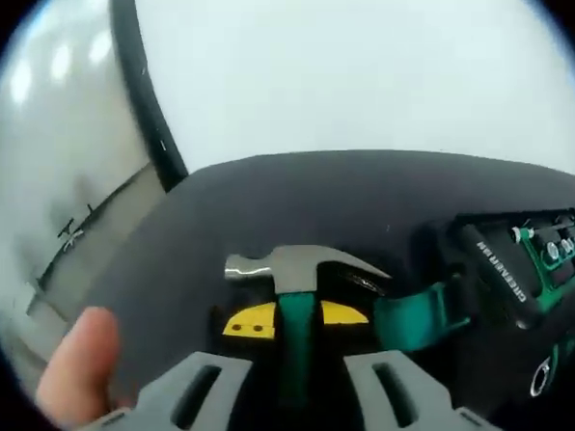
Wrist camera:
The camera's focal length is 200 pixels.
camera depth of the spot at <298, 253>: 5 inches
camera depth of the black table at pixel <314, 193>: 9 inches
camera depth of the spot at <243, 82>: 11 inches
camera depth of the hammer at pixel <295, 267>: 5 inches
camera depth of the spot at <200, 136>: 14 inches
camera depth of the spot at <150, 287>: 6 inches
